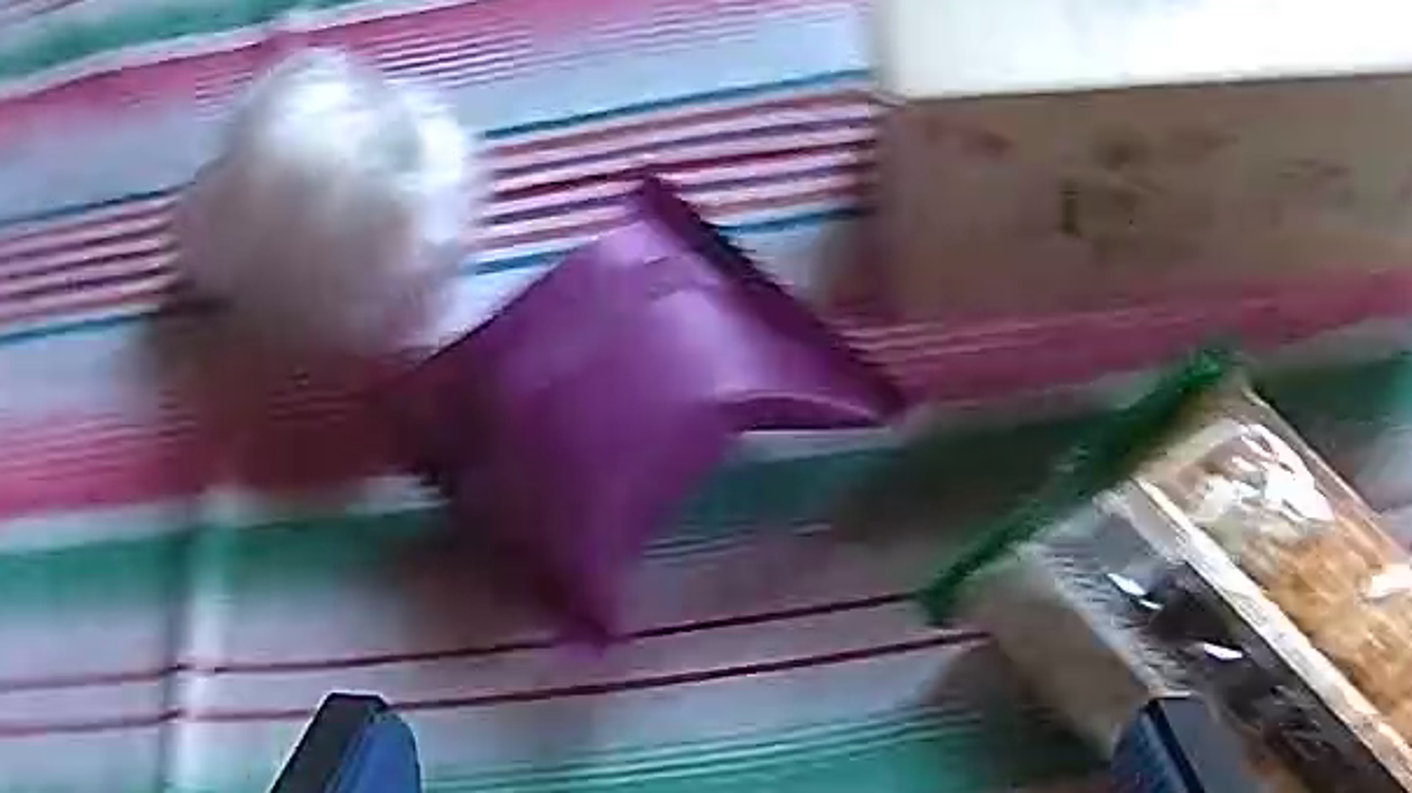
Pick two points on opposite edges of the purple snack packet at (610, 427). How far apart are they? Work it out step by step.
Physical span ≈ 5.6 cm
Opposite edges: (480, 536), (780, 287)
Span in pixels = √((780 - 480)² + (536 - 287)²) = 390 px
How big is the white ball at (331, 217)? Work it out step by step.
Physical span ≈ 4.6 cm
Opposite edges: (278, 340), (392, 78)
Span in pixels = √((392 - 278)² + (340 - 78)²) = 286 px
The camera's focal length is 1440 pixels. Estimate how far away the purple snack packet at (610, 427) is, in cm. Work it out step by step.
Distance from the camera = focal length · physical span / span in pixels = 1440 · 5.6 / 390 = 20.7 cm
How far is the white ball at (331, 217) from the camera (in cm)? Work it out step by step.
Distance from the camera = focal length · physical span / span in pixels = 1440 · 4.6 / 286 = 23.2 cm
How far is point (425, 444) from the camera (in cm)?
20.6
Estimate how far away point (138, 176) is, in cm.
27.1
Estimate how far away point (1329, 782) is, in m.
0.162
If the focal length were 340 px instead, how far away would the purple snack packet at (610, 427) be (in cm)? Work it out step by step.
Distance from the camera = focal length · physical span / span in pixels = 340 · 5.6 / 390 = 4.9 cm
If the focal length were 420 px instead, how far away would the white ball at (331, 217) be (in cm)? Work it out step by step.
Distance from the camera = focal length · physical span / span in pixels = 420 · 4.6 / 286 = 6.8 cm
